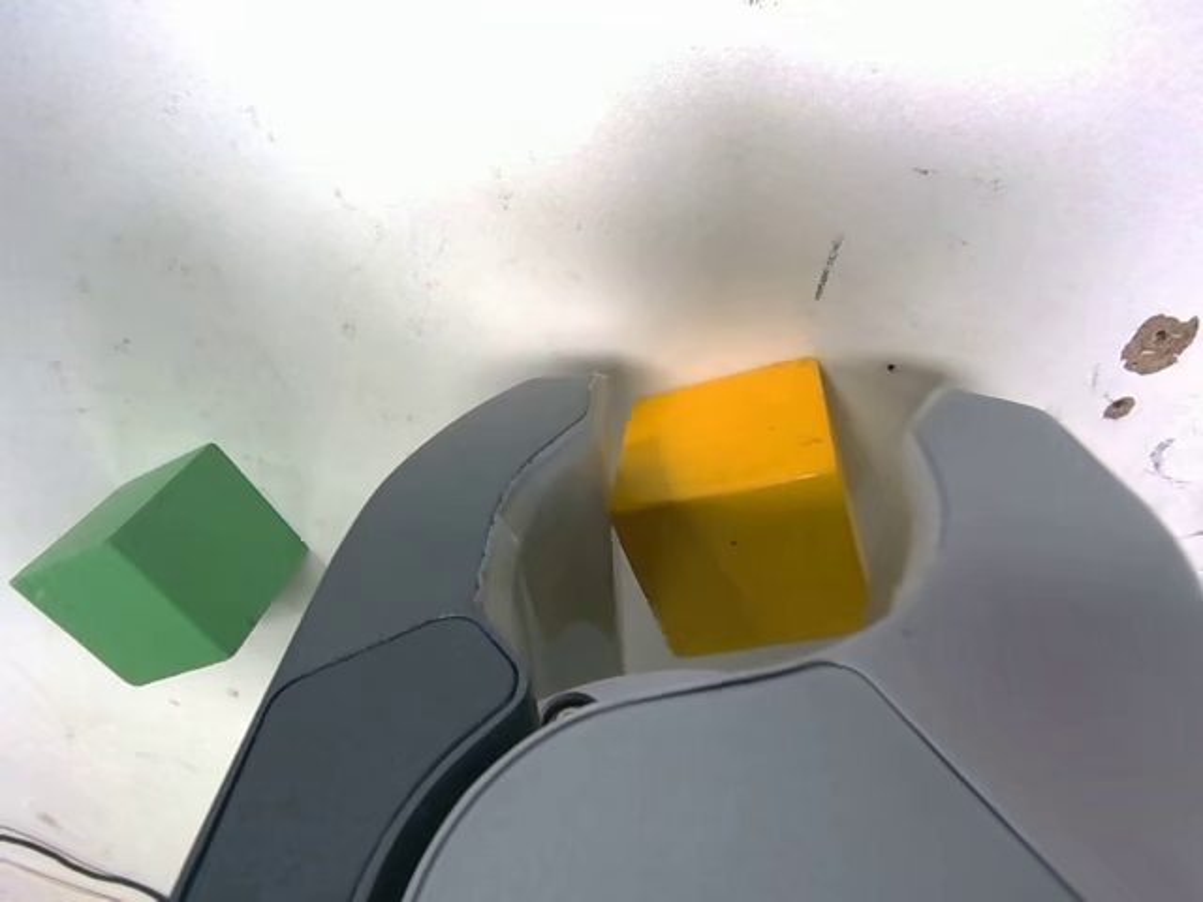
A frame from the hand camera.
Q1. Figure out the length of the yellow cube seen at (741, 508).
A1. 5.4 centimetres.

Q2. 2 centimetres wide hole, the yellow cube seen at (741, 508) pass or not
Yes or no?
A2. No.

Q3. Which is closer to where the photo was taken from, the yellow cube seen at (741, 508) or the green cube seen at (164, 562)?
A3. The yellow cube.

